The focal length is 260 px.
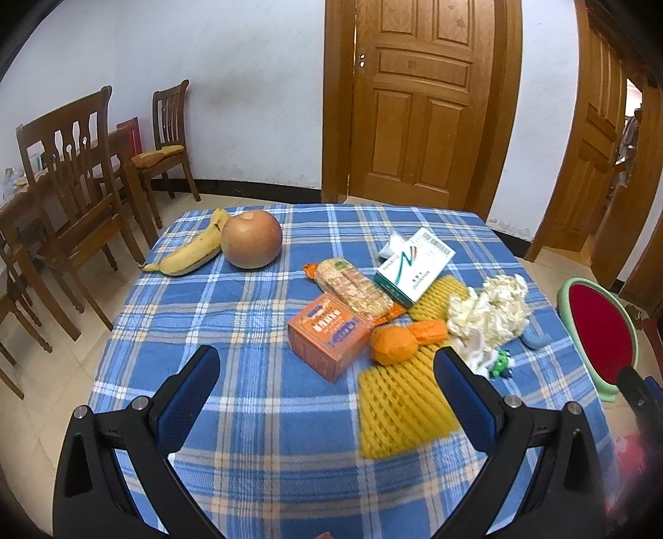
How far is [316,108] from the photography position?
3.715ft

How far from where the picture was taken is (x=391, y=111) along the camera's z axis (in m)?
1.218

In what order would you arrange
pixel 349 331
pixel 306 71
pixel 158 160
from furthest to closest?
pixel 158 160 > pixel 306 71 > pixel 349 331

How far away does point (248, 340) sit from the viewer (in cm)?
21.9

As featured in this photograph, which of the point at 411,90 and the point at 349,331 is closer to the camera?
the point at 349,331

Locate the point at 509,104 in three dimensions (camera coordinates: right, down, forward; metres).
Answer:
(0.851, -0.804, 0.766)

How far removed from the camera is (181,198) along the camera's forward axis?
170.7 cm

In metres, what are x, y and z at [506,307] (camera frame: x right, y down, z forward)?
(0.175, 0.032, 0.205)

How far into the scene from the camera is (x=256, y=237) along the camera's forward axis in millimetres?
258

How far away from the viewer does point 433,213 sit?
0.417 metres

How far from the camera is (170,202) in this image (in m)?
1.665

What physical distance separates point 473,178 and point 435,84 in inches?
22.98

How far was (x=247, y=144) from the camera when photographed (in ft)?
4.543

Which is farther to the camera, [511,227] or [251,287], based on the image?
[511,227]

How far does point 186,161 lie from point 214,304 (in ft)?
5.381

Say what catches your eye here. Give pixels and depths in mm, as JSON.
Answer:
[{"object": "banana", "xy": [191, 255], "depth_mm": 269}, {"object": "blue plaid tablecloth", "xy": [249, 315], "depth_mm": 239}, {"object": "cracker packet", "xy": [352, 286], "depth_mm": 248}, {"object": "orange wrapper", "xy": [402, 342], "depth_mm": 173}, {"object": "white-green carton", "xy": [414, 263], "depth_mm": 246}, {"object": "apple", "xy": [252, 245], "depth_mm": 257}]

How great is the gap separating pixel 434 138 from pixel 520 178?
543mm

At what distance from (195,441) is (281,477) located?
0.071 metres
